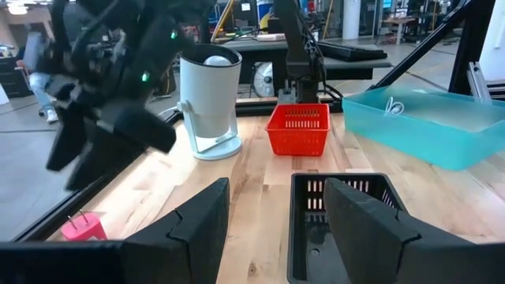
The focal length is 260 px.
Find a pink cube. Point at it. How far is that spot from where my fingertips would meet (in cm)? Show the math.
Where the fingertips would meet: pixel (278, 188), depth ≈ 11.0 cm
Pink cube: pixel (81, 227), depth ≈ 28.9 cm
Ahead = object depth - fingertip depth = 28.9 - 11.0 = 17.9 cm
Right of the fingertips ≈ -20.6 cm
Down from the fingertips ≈ 7.7 cm
Distance = sqrt(ahead^2 + right^2 + down^2) = sqrt(17.9^2 + (-20.6)^2 + 7.7^2) = 28.4 cm
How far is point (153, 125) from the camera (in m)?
0.227
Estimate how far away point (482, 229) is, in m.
0.285
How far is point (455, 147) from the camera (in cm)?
38.5
